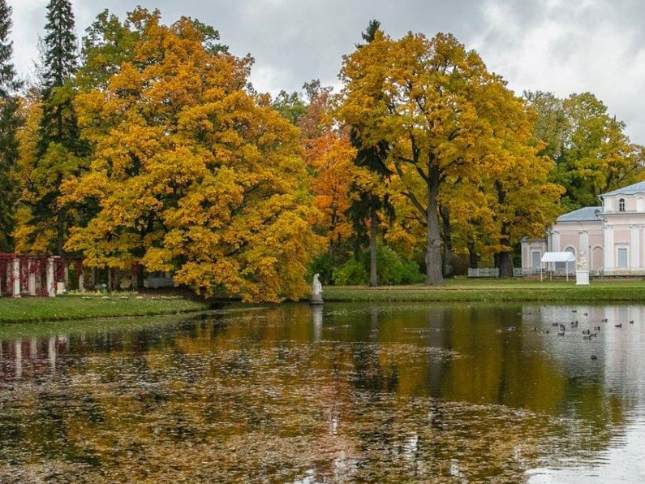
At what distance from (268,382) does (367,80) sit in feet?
117

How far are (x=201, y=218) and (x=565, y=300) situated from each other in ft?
63.3

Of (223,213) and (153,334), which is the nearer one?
(153,334)

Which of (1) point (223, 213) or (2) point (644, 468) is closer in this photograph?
(2) point (644, 468)

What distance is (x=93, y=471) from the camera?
43.7 ft

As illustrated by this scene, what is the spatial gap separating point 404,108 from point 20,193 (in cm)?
2187

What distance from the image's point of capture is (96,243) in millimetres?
50337

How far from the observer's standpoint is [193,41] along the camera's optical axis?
52.6 meters

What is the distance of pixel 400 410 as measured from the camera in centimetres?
1765

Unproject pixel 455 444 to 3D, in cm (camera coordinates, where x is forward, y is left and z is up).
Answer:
(1439, -194, -295)

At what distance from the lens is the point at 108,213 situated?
1925 inches

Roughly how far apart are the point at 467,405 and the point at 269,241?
31.9 meters

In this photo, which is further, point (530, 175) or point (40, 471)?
point (530, 175)

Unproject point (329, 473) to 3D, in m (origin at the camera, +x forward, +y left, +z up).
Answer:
(12.82, -0.10, -2.96)

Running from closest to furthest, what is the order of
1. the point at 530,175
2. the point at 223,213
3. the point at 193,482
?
the point at 193,482 < the point at 223,213 < the point at 530,175

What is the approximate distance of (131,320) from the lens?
43096mm

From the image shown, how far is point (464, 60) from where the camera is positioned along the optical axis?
183 ft

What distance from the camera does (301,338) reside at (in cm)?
3316

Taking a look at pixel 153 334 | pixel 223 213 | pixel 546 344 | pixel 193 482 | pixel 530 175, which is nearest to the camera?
pixel 193 482

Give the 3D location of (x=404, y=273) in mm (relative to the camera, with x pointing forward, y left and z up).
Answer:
(64169, -5307, -2030)

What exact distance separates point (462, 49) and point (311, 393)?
39.1 metres

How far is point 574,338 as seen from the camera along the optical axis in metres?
31.3

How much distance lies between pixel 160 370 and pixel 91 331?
13.4 m
